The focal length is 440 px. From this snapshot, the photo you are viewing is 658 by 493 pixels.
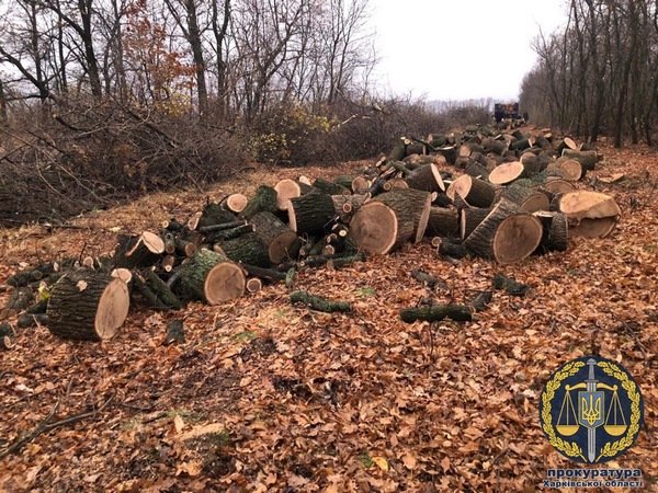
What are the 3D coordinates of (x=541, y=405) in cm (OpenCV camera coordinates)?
(149, 112, 309)

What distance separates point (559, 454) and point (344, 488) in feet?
4.64

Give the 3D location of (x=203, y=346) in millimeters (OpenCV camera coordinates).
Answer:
(-1236, 988, 4336)

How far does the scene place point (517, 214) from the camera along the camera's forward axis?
5.78 metres

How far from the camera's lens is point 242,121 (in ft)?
50.7

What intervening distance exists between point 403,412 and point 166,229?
4.68 metres

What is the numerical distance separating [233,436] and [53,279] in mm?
4241

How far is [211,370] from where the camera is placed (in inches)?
154

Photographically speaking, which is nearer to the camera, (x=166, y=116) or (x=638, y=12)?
(x=166, y=116)

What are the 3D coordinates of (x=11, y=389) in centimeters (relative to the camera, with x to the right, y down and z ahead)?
(-290, 131, 402)

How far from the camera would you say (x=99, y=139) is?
1039cm

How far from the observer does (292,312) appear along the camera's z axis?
4.71 m

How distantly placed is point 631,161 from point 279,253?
1313cm

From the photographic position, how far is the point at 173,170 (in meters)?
11.7

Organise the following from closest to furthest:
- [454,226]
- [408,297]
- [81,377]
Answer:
1. [81,377]
2. [408,297]
3. [454,226]

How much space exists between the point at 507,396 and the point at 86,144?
34.5ft

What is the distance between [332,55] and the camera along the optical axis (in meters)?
26.9

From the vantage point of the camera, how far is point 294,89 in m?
19.3

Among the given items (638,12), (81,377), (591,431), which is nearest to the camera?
(591,431)

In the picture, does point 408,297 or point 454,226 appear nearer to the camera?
point 408,297

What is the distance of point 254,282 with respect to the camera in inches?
221

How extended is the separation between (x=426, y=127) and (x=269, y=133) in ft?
33.4

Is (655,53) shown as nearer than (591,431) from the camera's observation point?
No
